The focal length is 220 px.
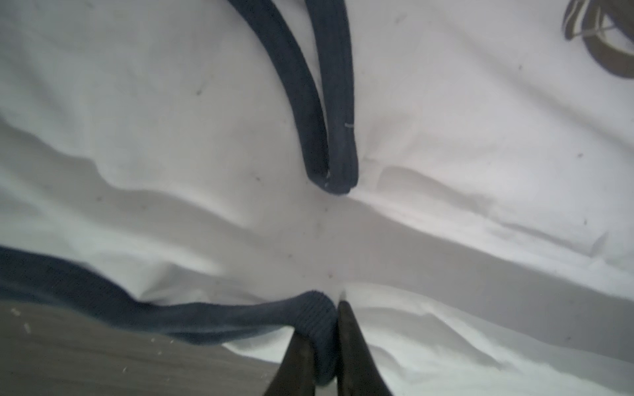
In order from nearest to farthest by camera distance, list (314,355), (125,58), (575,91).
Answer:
1. (314,355)
2. (125,58)
3. (575,91)

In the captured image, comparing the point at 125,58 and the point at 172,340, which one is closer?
the point at 125,58

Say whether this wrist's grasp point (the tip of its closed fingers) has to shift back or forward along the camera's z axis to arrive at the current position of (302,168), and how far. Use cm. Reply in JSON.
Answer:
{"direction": "forward", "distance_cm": 3.2}

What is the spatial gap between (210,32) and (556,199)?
8.77 inches

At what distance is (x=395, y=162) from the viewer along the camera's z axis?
129 millimetres

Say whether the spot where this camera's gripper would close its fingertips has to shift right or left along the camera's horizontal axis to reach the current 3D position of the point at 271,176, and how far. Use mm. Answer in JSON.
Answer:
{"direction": "left", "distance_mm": 27}

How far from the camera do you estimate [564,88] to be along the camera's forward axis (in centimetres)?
13.2

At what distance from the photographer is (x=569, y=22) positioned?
4.88 inches

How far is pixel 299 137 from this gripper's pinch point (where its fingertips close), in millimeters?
82

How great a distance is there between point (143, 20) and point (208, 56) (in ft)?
0.09

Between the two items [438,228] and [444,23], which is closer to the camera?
[444,23]

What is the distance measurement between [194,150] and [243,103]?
34 millimetres

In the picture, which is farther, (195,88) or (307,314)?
(195,88)

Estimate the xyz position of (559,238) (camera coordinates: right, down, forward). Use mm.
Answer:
(169, 31, 157)

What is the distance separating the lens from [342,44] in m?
0.10

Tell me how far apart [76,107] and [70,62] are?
0.02m

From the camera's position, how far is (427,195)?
0.14m

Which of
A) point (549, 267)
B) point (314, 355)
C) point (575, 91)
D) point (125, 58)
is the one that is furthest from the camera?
point (549, 267)

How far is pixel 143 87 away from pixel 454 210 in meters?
0.18

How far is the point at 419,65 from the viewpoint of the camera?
0.12 m

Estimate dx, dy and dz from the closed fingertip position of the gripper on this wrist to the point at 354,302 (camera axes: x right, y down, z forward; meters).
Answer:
(0.024, 0.021, 0.060)

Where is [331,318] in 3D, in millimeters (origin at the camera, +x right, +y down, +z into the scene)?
(3, 44, 81)

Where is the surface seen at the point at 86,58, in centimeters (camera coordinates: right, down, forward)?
(-10.2, -5.3, 9.5)

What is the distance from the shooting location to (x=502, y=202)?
0.14 meters

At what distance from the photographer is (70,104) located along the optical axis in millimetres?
98

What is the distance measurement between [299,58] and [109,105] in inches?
3.54

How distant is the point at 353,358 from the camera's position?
0.209ft
